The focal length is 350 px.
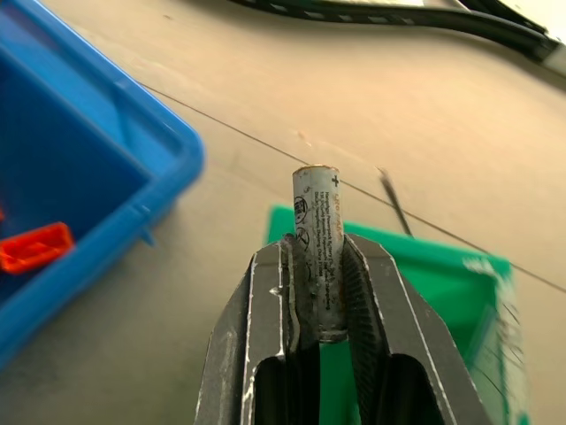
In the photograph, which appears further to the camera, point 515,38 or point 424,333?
point 515,38

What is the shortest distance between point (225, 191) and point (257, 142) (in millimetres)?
46

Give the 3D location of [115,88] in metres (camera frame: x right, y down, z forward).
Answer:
(-0.075, -0.057, 0.157)

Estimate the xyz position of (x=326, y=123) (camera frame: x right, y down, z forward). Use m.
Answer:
(0.035, -0.067, 0.262)

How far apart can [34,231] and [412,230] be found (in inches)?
8.79

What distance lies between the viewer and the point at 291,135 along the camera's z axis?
0.822 feet

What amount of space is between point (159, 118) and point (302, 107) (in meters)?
0.133

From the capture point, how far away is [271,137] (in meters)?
0.245

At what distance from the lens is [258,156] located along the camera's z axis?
9.33 inches

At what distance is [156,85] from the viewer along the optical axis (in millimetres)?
239

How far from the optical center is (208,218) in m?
0.206

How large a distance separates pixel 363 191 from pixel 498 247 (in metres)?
0.107

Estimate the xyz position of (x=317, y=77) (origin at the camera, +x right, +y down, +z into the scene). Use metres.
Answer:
(0.030, -0.108, 0.278)

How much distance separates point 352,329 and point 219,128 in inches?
7.50

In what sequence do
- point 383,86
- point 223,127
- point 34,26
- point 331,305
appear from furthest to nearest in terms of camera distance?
point 383,86 → point 223,127 → point 34,26 → point 331,305

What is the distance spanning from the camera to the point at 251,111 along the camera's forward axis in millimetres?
251

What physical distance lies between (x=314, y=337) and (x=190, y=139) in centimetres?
11.4

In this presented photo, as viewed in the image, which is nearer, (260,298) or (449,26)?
(260,298)

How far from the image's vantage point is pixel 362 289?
0.226ft

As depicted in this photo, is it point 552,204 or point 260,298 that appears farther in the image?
point 552,204

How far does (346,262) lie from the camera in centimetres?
8.5

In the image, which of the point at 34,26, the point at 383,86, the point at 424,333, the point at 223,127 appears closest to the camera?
the point at 424,333

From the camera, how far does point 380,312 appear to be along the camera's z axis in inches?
2.44
